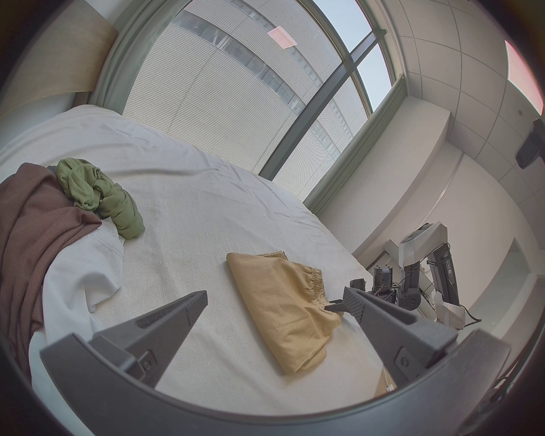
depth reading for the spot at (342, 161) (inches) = 67.5
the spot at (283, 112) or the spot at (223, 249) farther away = spot at (283, 112)
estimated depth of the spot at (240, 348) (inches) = 6.9
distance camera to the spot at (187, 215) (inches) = 13.4
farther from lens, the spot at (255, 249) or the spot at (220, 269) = spot at (255, 249)
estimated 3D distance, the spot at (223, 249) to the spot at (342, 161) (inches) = 74.7
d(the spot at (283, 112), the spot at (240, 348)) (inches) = 62.8
